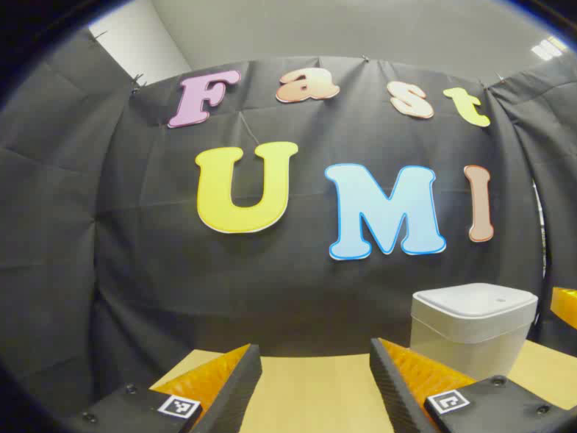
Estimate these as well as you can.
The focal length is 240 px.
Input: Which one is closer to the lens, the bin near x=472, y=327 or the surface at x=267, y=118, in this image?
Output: The bin near x=472, y=327.
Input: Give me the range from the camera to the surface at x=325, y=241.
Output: 726mm.
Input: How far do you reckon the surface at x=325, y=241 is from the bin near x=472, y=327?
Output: 519mm.
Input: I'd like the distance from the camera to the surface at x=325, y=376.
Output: 534mm.
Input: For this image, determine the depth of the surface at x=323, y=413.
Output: 351mm.
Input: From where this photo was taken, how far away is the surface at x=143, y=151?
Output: 832mm.
